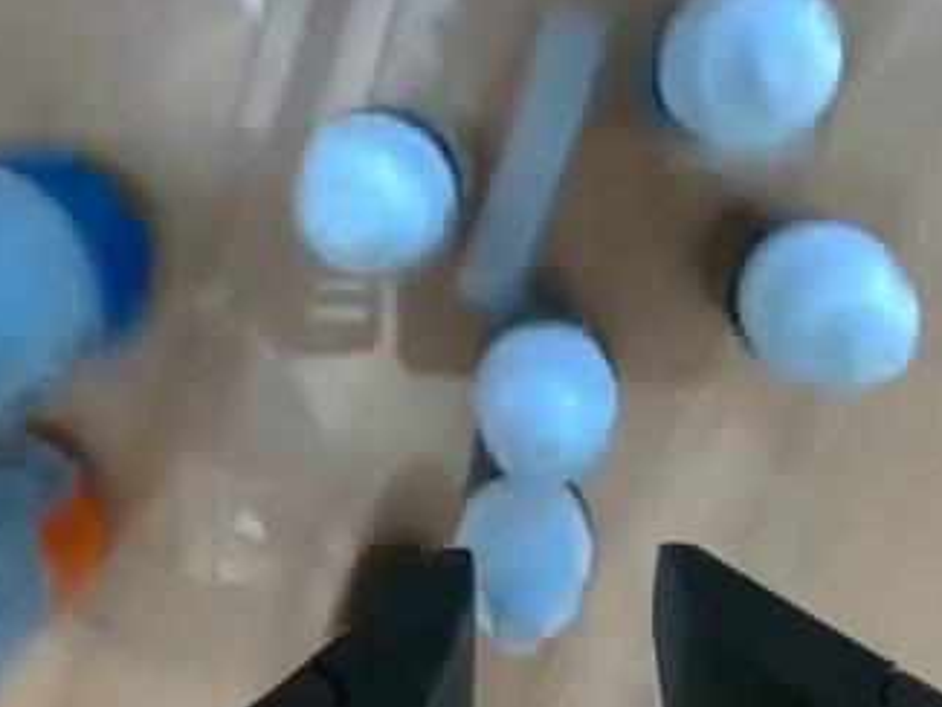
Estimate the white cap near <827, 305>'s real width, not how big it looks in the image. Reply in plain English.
The real-world width of the white cap near <827, 305> is close to 2.3cm.
